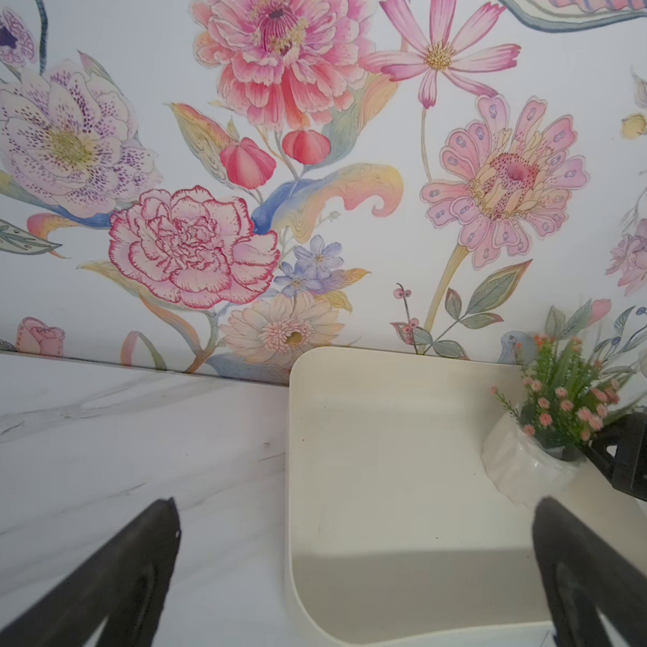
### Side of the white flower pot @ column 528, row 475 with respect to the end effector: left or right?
Right

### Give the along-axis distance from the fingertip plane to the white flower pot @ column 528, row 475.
8.5 inches

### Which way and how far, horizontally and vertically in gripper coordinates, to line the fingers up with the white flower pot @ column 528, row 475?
7.3 inches to the right / 9.2 inches down

